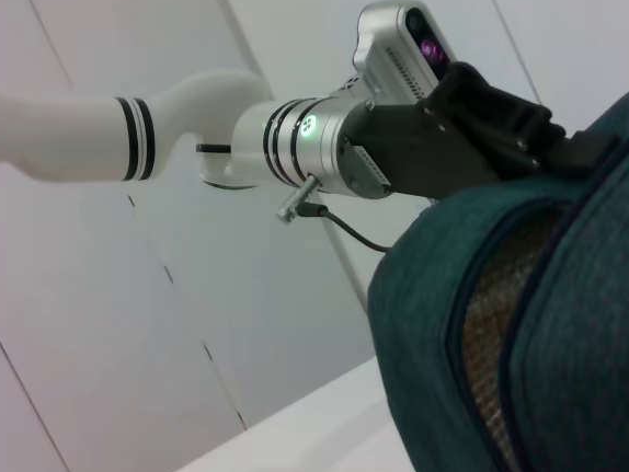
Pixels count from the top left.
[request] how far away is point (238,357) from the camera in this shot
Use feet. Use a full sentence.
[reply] In camera coordinates, point (238,357) has a depth of 4.2 ft.
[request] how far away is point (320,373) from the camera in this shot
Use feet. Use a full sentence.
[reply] In camera coordinates, point (320,373) has a depth of 4.3 ft.
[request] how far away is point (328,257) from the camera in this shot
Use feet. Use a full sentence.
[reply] In camera coordinates, point (328,257) has a depth of 4.4 ft.
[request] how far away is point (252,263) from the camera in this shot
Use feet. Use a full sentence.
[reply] In camera coordinates, point (252,263) has a depth of 4.3 ft.
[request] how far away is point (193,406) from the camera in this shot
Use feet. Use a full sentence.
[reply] In camera coordinates, point (193,406) has a depth of 4.1 ft.
